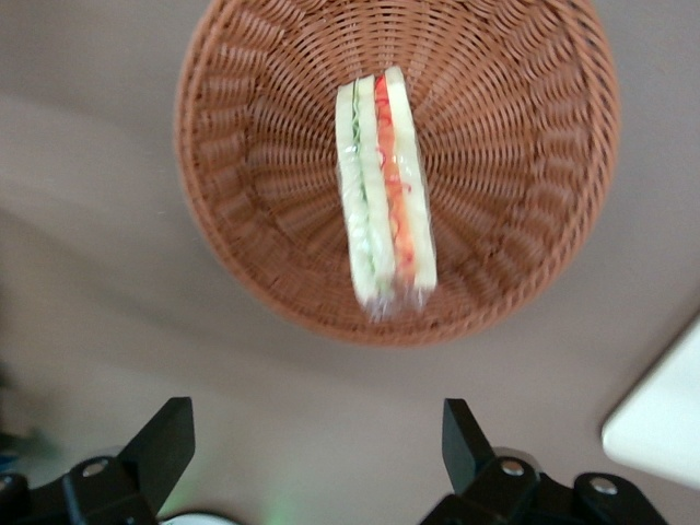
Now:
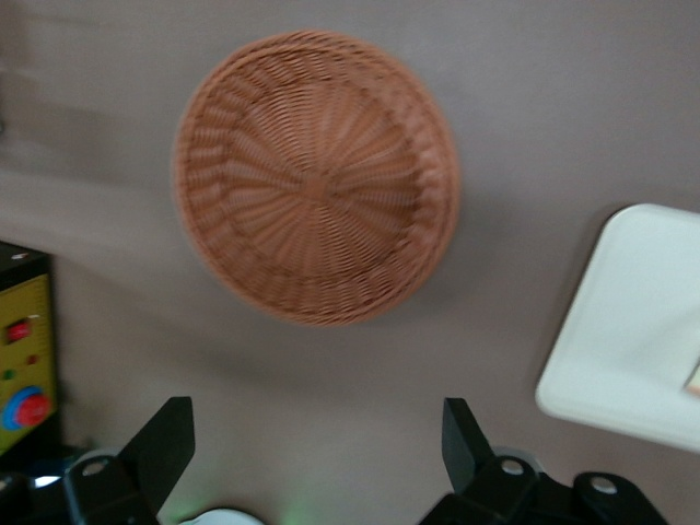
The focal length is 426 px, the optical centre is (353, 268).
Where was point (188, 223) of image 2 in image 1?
[194, 191]
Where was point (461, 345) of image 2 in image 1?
[527, 373]
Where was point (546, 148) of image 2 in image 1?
out of view
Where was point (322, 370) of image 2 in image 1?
[346, 382]
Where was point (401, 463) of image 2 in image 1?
[422, 485]
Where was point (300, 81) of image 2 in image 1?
out of view
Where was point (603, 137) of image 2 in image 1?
out of view
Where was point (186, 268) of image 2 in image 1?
[178, 242]
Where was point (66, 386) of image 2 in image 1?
[1, 368]
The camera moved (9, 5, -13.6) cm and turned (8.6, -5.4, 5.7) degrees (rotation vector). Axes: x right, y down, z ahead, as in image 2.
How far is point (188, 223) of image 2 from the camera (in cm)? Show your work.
Match in image 1: (194, 191)
Lens distortion: small
Without the rotation = (194, 191) rotated by (-8.6, 5.4, -5.7) degrees = (237, 270)
Shift in x = 237 - 188 = 49 px
Pixels from centre = 237 - 353 = -116 px
Depth = (focal length × move right - pixels from centre × move ahead) / shift = (426 × 9 - (-116) × (-13.6)) / 49 = (3834 - 1577.6) / 49 = 2256.4 / 49 = 46.0 cm
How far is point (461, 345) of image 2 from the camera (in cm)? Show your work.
Match in image 1: (527, 373)
Lens distortion: small
Without the rotation = (527, 373) rotated by (-8.6, 5.4, -5.7) degrees = (600, 429)
Shift in x = 600 - 461 = 139 px
Pixels from centre = 600 - 353 = 247 px
Depth = (focal length × move right - pixels from centre × move ahead) / shift = (426 × 9 - 247 × (-13.6)) / 139 = (3834 - (-3359.2)) / 139 = 7193.2 / 139 = 51.7 cm
